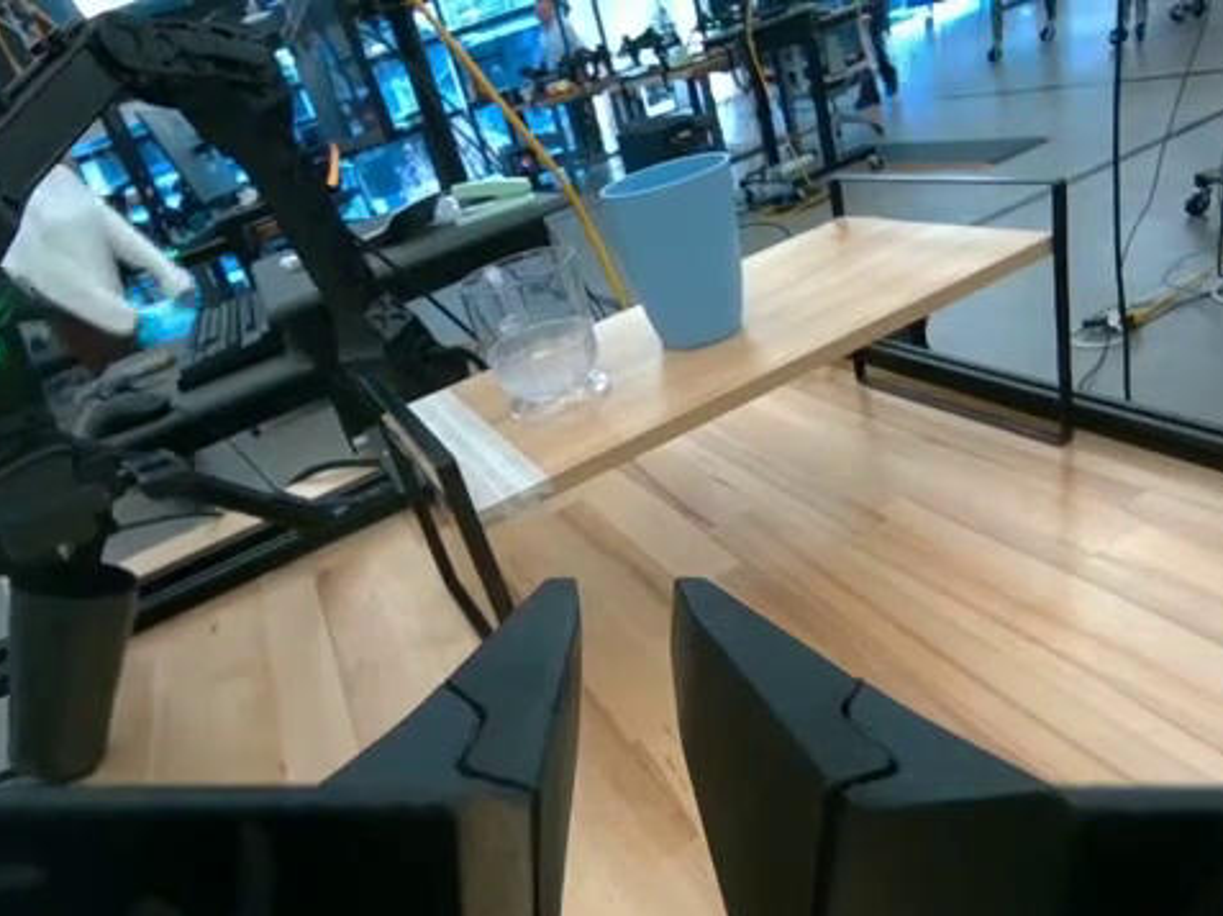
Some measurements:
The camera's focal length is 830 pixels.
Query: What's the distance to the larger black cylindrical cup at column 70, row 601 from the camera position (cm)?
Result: ~51.6 cm
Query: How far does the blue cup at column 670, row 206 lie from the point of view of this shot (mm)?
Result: ~475 mm
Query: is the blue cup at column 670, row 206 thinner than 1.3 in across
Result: no
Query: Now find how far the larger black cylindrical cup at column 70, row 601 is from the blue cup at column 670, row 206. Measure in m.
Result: ~0.438 m
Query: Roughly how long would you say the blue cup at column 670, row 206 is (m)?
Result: ~0.115 m
